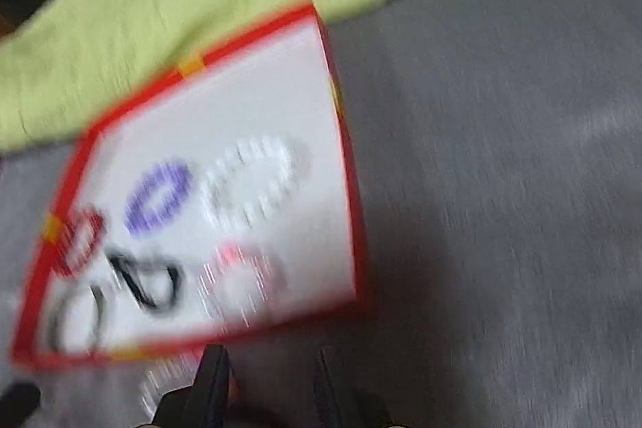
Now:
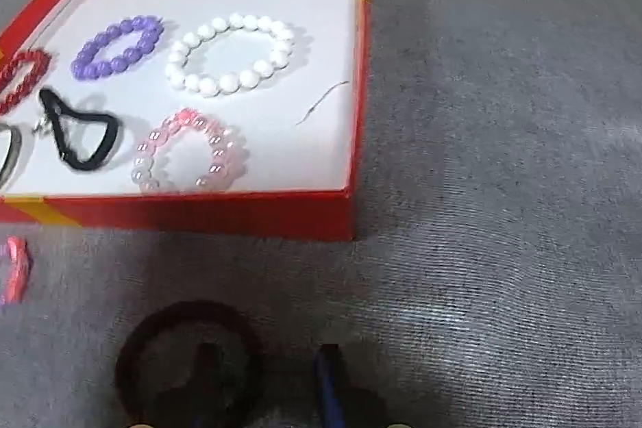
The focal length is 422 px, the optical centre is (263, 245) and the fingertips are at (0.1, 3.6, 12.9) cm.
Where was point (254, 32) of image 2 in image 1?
[262, 156]
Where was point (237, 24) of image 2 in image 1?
[246, 154]
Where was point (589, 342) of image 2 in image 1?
[593, 342]
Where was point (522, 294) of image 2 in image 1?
[525, 320]
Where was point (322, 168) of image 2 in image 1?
[343, 270]
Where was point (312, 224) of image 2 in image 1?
[343, 323]
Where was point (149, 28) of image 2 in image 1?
[175, 170]
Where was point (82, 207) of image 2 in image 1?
[171, 348]
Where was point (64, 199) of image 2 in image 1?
[154, 343]
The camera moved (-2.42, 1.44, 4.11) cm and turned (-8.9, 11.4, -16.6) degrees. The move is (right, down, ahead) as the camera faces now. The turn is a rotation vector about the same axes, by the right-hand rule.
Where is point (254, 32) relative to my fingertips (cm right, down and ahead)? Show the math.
Same point in image 1: (262, 156)
Lens distortion: too large to triangulate
Depth by eye ≈ 20.8 cm
Right of the camera ≈ -0.5 cm
Down from the camera ≈ -11.5 cm
From the fingertips = (right, down, depth) - fingertips = (-0.5, -11.5, 20.8) - (0.1, 3.6, 12.9) = (-0.6, -15.1, 7.9) cm
Between the fingers? no
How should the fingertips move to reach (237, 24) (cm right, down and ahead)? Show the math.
Same point in image 1: (246, 154)
Lens distortion: too large to triangulate
Depth by eye ≈ 20.8 cm
Right of the camera ≈ -1.5 cm
Down from the camera ≈ -12.0 cm
From the fingertips = (right, down, depth) - fingertips = (-1.5, -12.0, 20.8) - (0.1, 3.6, 12.9) = (-1.6, -15.6, 7.9) cm
Between the fingers? no
